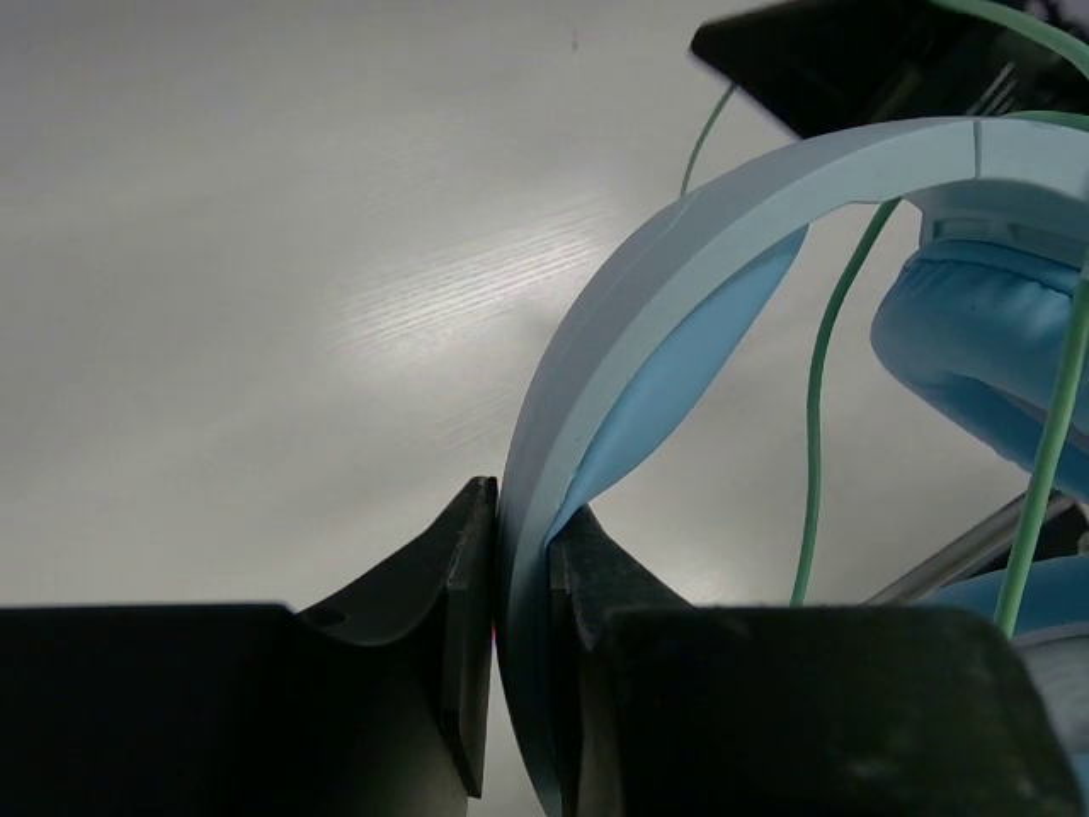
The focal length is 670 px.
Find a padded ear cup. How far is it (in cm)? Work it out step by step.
Location: (970, 324)
Opposite edges: (876, 319), (1056, 369)
Apparent span = sqrt((1056 - 876)^2 + (369 - 319)^2) = 187 px
True span: about 3.8 cm
Depth = focal length * true span / apparent span = 670 * 3.8 / 187 = 13.6 cm
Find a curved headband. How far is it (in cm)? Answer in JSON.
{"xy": [664, 314], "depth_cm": 10.9}
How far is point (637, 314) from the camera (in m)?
0.108
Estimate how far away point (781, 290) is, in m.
0.557
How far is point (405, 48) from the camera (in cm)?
49.1
